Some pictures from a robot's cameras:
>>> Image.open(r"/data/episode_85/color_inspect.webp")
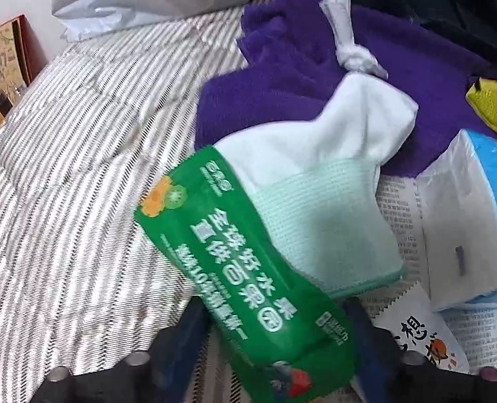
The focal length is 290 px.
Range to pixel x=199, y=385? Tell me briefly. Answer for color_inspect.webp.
Looks like 102 mm.
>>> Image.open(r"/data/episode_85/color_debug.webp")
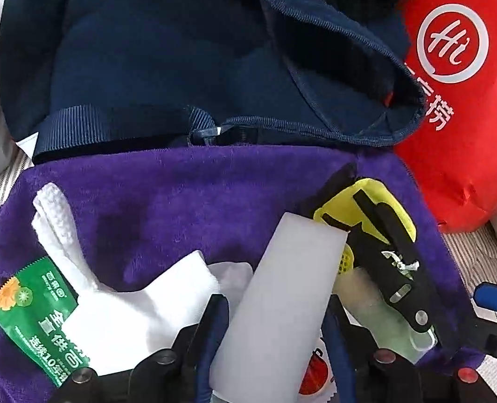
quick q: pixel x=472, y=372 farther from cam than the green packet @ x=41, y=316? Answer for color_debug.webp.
No
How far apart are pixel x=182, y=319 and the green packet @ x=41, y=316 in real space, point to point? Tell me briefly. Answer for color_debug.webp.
Looks like 90 mm.
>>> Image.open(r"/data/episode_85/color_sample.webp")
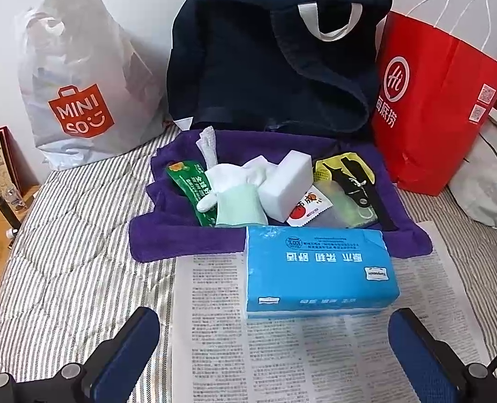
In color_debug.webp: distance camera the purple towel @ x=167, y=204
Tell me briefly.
Estimated at 206 mm.
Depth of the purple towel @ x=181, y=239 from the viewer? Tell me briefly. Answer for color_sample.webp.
The purple towel @ x=181, y=239 sits about 320 mm away.
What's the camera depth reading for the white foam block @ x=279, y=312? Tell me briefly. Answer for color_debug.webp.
Around 103 mm.
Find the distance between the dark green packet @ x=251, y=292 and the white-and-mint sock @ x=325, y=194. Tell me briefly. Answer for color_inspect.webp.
About 48 mm apart.
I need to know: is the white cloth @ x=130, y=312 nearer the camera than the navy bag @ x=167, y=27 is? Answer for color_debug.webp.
Yes
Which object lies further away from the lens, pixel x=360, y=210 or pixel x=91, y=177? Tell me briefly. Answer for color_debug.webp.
Looks like pixel x=360, y=210.
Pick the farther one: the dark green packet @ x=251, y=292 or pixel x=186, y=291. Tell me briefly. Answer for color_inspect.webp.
Pixel x=186, y=291 is further.
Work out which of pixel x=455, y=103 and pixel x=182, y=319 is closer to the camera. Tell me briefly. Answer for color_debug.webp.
Pixel x=182, y=319 sits closer.
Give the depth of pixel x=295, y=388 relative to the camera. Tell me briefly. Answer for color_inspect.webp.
Pixel x=295, y=388 sits about 90 mm away.
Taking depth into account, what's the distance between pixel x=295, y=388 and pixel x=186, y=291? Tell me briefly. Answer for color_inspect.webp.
Best guess: 65 mm.
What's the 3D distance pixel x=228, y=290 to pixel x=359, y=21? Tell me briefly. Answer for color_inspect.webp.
Roughly 296 mm.
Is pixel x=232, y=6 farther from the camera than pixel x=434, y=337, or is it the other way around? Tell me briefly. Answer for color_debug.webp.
Farther: pixel x=232, y=6
